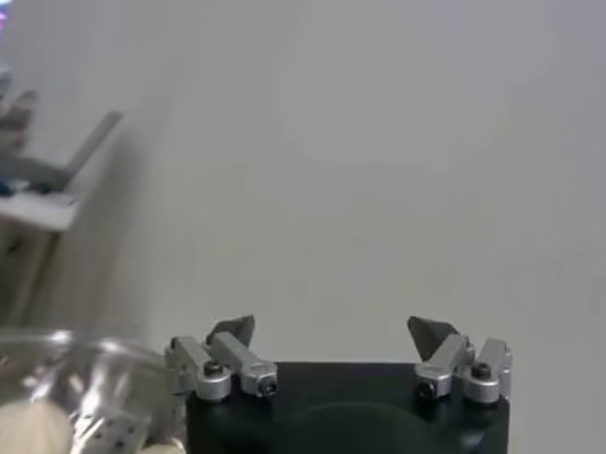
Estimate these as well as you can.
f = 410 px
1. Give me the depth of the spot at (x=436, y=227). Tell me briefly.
Maybe 48.5 cm.
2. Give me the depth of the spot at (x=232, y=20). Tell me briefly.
Maybe 79.8 cm.
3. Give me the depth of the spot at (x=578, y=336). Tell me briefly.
Maybe 36.0 cm.
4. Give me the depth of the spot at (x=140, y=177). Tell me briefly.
Maybe 86.6 cm.
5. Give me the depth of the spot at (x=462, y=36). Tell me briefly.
Maybe 52.2 cm.
